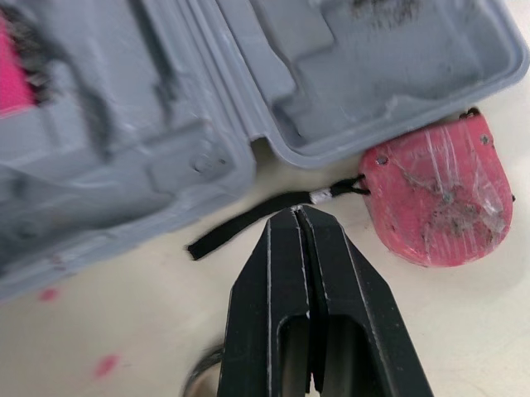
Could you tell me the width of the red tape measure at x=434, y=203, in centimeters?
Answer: approx. 6.0 cm
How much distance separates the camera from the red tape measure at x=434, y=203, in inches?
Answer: approx. 5.2 in
